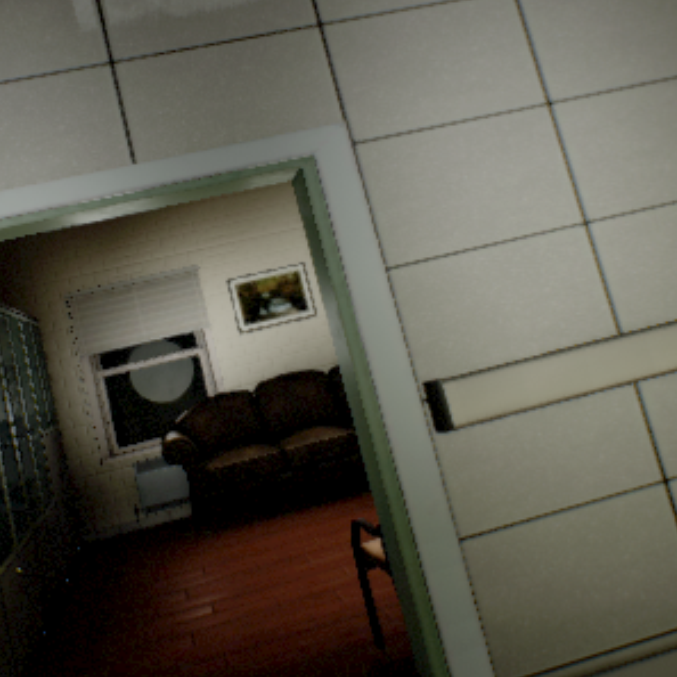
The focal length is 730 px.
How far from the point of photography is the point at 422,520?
270 centimetres

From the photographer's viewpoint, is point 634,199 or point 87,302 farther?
point 87,302

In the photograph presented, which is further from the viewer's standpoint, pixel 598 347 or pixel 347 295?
pixel 598 347

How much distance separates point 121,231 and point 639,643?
5.92 m

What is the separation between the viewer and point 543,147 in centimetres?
292

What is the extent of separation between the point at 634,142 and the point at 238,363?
16.9 feet

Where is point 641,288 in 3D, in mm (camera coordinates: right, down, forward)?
(1119, -214, 2985)

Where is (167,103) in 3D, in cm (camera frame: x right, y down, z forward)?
(-64, -87, 256)

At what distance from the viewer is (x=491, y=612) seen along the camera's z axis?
2772mm

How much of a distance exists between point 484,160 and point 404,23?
619 mm

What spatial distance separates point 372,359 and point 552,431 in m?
0.72

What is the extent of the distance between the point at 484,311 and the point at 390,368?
425 mm

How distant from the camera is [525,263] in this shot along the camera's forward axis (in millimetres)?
2874

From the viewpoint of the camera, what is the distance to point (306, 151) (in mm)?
2660

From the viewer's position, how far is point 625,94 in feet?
9.91

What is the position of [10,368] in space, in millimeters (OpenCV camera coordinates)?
(-2395, 211, 5050)

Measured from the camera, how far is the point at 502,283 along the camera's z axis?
2.85 meters

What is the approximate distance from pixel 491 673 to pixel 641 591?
63 cm

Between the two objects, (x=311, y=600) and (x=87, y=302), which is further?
(x=87, y=302)

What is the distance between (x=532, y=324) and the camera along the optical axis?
9.41 feet

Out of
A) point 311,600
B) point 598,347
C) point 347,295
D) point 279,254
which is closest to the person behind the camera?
point 347,295

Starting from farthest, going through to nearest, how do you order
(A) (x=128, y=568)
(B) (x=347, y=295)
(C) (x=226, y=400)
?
(C) (x=226, y=400), (A) (x=128, y=568), (B) (x=347, y=295)

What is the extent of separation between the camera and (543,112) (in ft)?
9.61
